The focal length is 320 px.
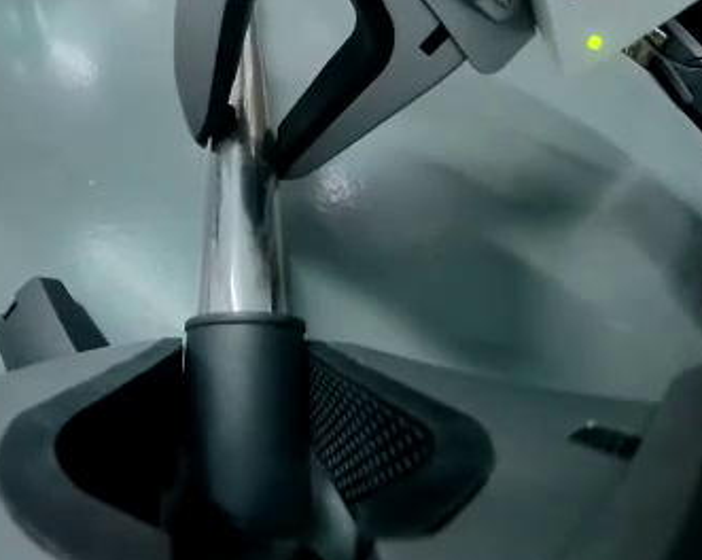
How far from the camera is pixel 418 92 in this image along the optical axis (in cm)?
11.6

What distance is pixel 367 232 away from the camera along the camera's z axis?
0.208 metres

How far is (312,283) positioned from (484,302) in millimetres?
110

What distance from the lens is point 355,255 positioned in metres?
0.199

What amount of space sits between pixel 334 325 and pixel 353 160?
12.3 cm

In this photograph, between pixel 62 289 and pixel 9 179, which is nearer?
pixel 62 289

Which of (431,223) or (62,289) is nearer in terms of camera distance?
(62,289)

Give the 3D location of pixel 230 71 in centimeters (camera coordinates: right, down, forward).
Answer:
(-4.2, -7.8, 9.6)

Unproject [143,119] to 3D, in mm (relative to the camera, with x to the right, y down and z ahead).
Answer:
(-157, -121, 190)

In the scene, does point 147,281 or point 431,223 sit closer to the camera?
point 147,281

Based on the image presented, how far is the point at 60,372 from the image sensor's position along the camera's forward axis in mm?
56

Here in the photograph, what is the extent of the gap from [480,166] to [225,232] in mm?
237

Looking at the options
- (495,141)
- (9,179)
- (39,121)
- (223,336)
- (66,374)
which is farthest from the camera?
(495,141)

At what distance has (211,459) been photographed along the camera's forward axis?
3.20 inches

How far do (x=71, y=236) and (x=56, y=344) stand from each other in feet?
0.277

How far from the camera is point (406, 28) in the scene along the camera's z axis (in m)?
0.094

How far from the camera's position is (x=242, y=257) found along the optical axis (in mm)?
103

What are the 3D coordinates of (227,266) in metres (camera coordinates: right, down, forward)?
(-0.040, -0.003, 0.101)

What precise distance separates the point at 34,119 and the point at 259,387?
28.8 cm

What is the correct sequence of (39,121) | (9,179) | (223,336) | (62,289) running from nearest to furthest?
(223,336) → (62,289) → (9,179) → (39,121)

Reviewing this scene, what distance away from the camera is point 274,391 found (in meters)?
0.093

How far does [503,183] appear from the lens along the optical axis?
26.5 cm

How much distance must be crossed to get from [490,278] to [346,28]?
0.325 m
